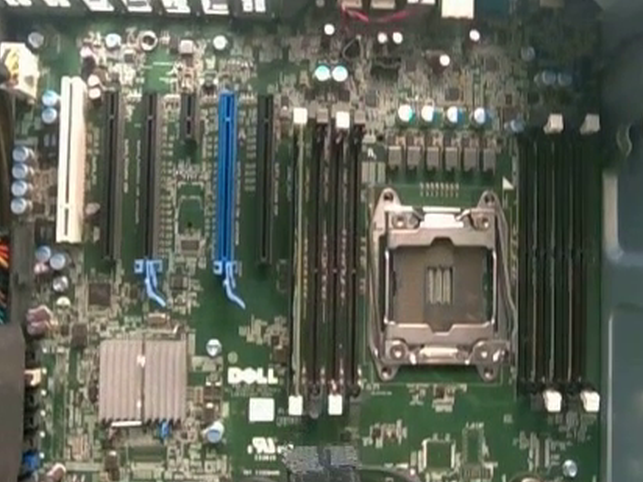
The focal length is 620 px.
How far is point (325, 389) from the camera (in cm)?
33.2
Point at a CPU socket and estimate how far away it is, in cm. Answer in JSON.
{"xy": [440, 297], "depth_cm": 33.9}
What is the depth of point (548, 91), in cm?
34.8
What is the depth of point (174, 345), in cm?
33.1
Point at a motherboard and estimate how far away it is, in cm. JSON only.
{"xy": [316, 231], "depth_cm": 33.9}
